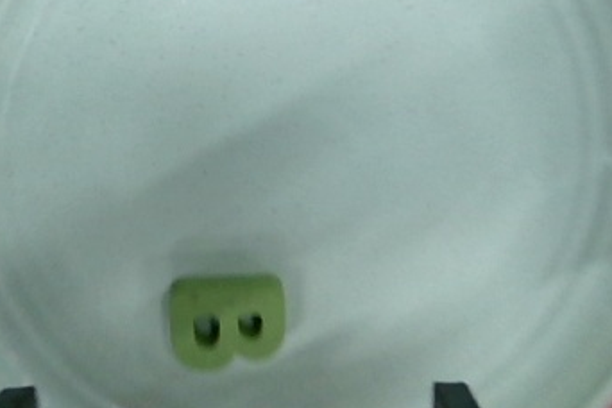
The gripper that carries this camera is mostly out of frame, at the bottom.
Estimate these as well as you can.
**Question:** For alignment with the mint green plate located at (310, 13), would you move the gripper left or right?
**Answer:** Right

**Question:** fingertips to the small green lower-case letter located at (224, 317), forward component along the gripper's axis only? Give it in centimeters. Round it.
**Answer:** 2 centimeters

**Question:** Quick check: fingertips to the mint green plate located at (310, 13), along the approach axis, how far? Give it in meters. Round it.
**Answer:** 0.02 meters

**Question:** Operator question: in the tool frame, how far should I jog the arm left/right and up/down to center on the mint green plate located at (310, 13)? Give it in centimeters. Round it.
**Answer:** Right by 2 centimeters / up by 9 centimeters

